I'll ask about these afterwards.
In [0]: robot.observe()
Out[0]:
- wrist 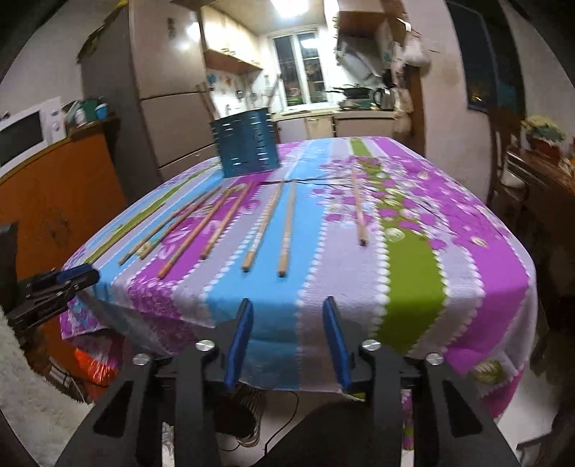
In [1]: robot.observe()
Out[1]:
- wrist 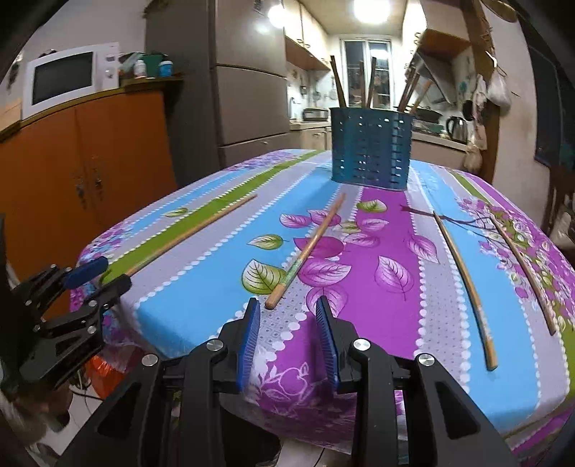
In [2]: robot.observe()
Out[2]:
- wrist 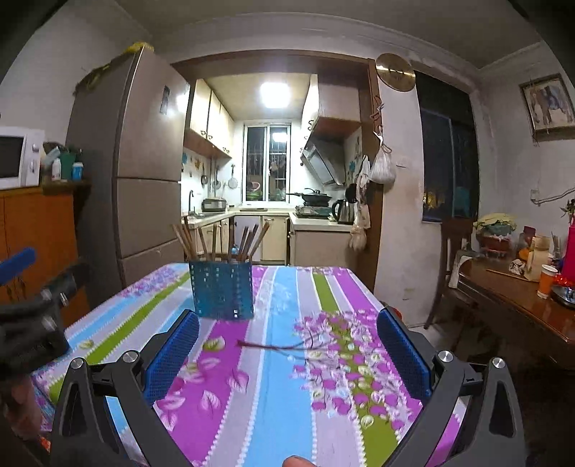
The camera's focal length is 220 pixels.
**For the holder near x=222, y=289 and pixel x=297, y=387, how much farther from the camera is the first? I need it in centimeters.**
17.5

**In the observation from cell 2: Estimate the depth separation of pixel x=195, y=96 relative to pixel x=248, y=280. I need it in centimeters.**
118.7

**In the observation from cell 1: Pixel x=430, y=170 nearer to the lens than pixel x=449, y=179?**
Nope

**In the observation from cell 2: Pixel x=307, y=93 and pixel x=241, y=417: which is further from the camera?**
pixel x=307, y=93

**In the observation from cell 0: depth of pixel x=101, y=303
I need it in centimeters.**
23.1

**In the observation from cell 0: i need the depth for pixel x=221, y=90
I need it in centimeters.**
225.0

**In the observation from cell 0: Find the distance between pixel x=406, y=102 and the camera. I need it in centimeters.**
104.4

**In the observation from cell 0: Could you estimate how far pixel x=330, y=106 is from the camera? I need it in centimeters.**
286.7

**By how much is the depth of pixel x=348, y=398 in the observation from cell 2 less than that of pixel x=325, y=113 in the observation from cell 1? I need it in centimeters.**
242.9

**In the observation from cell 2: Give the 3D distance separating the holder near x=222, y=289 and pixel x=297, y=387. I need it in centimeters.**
26.0

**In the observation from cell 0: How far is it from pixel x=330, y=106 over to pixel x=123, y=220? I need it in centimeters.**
336.9

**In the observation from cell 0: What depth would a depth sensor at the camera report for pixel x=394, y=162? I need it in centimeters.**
37.3

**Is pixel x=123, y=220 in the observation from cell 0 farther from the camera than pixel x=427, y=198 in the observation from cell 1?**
Yep

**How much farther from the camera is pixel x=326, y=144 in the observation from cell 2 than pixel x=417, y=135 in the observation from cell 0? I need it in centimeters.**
101.4

